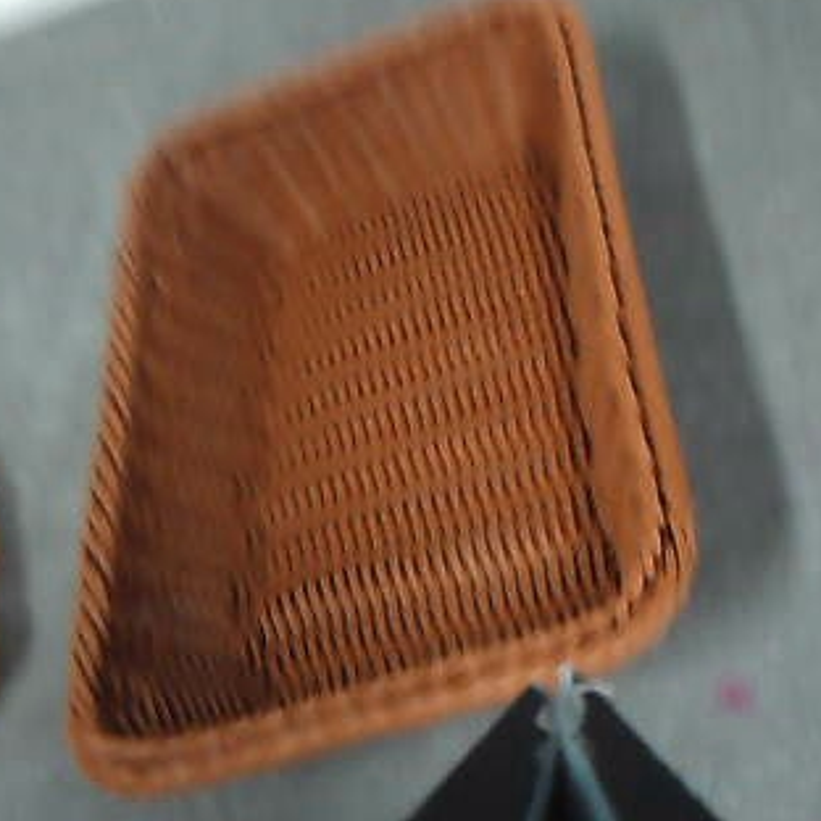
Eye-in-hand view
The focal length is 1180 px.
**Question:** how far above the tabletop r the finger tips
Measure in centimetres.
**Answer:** 20.7 centimeters

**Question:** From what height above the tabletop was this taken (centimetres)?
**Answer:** 32.8 centimeters

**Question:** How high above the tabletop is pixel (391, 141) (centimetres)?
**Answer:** 3.9 centimeters

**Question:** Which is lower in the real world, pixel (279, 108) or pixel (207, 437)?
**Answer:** Pixel (207, 437)

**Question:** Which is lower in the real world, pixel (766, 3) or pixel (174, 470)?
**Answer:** Pixel (766, 3)

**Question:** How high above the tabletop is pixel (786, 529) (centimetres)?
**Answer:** 0.0 centimeters

